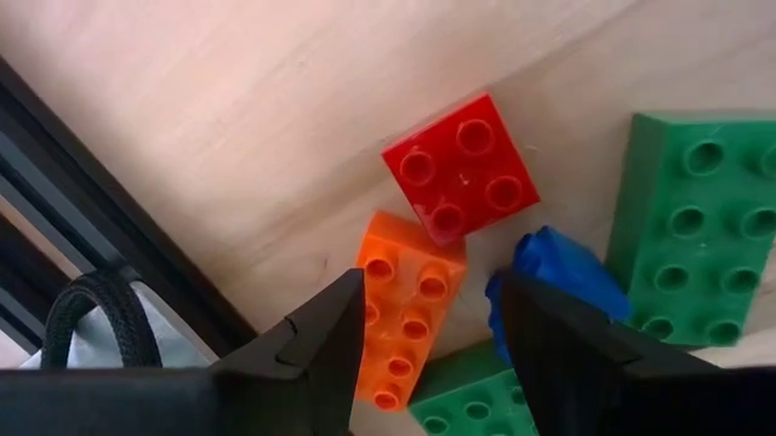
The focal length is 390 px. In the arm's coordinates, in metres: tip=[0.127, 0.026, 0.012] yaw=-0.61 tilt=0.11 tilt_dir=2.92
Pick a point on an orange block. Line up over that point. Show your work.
Orange block: pixel (377, 291)
Spot straight below the gripper: (427, 277)
Offset right in the picture: about -0.015 m
Offset up in the picture: about -0.007 m
Picture right, in the arm's axes = (cos(yaw), sin(yaw)) = (cos(-0.61), sin(-0.61)) = (0.820, -0.573)
Picture up, in the arm's axes = (-sin(yaw), cos(yaw)) = (0.573, 0.820)
Move = offset right * picture right + offset up * picture up = -0.015 * (0.820, -0.573) + (-0.007) * (0.573, 0.820) = (-0.016, 0.003) m
New position = tip + move = (0.127, 0.026) + (-0.016, 0.003) = (0.111, 0.029) m
Length of the move = sqrt((-0.016)^2 + 0.003^2) = 0.016 m
Already lined up (within 0.02 m)? 0.016 < 0.02, so yes
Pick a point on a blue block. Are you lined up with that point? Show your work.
Blue block: pixel (558, 269)
Spot straight below the gripper: (427, 277)
Offset right in the picture: about 0.035 m
Offset up in the picture: about 0.007 m
Picture right, in the arm's axes = (cos(yaw), sin(yaw)) = (cos(-0.61), sin(-0.61)) = (0.820, -0.573)
Picture up, in the arm's axes = (-sin(yaw), cos(yaw)) = (0.573, 0.820)
Move = offset right * picture right + offset up * picture up = 0.035 * (0.820, -0.573) + 0.007 * (0.573, 0.820) = (0.033, -0.014) m
New position = tip + move = (0.127, 0.026) + (0.033, -0.014) = (0.160, 0.012) m
Length of the move = sqrt(0.033^2 + (-0.014)^2) = 0.036 m
Lined up (within 0.02 m)? 0.036 >= 0.02, so no
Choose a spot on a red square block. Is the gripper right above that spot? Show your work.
Red square block: pixel (461, 164)
Spot straight below the gripper: (427, 277)
Offset right in the picture: about 0.008 m
Offset up in the picture: about 0.035 m
Picture right, in the arm's axes = (cos(yaw), sin(yaw)) = (cos(-0.61), sin(-0.61)) = (0.820, -0.573)
Picture up, in the arm's axes = (-sin(yaw), cos(yaw)) = (0.573, 0.820)
Move = offset right * picture right + offset up * picture up = 0.008 * (0.820, -0.573) + 0.035 * (0.573, 0.820) = (0.027, 0.024) m
New position = tip + move = (0.127, 0.026) + (0.027, 0.024) = (0.154, 0.050) m
Length of the move = sqrt(0.027^2 + 0.024^2) = 0.036 m
Lined up (within 0.02 m)? 0.036 >= 0.02, so no
